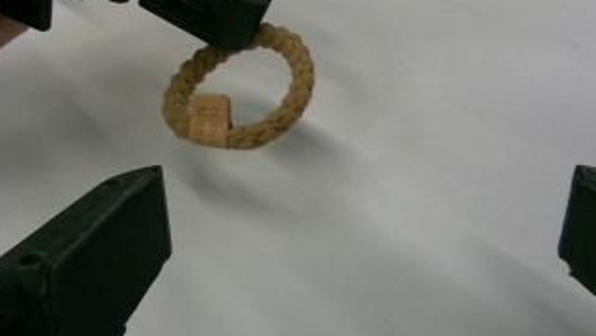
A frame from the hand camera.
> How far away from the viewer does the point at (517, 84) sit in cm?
15.4 centimetres
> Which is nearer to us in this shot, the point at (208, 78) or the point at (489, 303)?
the point at (489, 303)
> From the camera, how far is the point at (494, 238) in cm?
12.2 centimetres
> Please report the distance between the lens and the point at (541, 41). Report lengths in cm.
16.4 centimetres
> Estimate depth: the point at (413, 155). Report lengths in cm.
14.8 centimetres
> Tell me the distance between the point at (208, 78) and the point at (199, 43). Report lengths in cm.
3.6 centimetres
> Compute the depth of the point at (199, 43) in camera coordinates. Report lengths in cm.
23.3 centimetres
